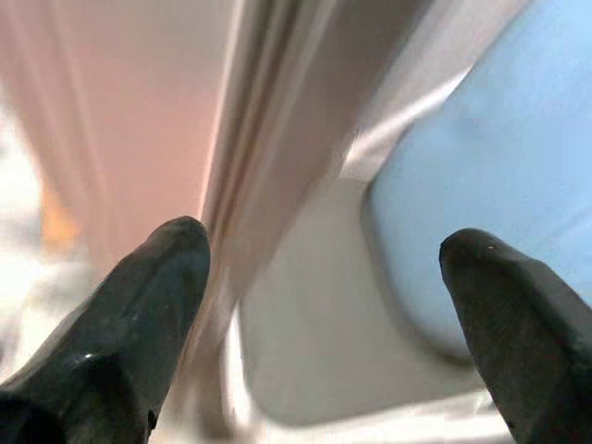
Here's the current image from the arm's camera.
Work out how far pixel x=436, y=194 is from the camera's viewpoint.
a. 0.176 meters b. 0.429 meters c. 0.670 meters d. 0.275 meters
b
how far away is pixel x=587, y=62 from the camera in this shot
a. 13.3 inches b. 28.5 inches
a
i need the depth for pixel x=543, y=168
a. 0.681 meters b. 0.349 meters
b
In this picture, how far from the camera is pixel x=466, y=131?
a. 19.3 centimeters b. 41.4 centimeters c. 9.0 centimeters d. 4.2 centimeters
b
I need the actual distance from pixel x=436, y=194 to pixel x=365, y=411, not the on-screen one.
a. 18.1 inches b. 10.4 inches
b
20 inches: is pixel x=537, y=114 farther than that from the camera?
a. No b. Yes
a
